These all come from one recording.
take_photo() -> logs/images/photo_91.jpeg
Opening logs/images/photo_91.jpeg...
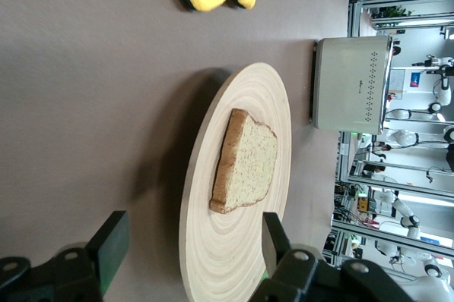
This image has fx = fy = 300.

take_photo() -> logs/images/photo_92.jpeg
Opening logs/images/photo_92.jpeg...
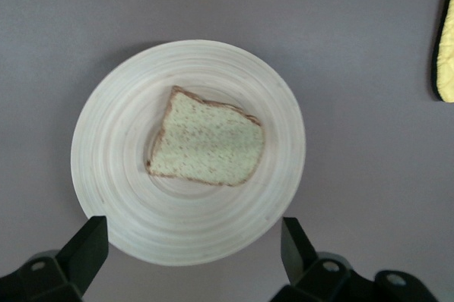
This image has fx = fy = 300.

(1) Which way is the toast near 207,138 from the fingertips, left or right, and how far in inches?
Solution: right by 0.1 inches
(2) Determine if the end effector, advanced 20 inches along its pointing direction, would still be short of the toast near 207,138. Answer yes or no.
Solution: no
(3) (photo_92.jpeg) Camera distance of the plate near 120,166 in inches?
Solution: 14.6 inches
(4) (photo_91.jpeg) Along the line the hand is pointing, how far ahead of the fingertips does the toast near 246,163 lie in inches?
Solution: 7.4 inches
